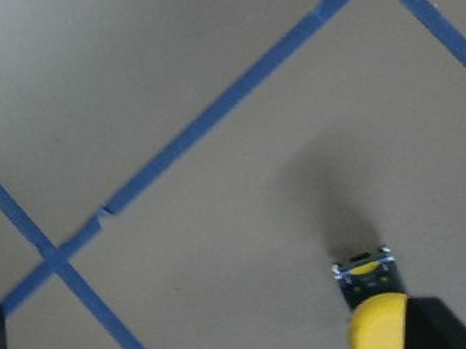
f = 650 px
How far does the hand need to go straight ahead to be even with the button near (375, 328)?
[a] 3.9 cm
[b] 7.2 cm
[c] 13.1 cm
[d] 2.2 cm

[c]

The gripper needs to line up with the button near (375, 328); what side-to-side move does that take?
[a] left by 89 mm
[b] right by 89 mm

[b]

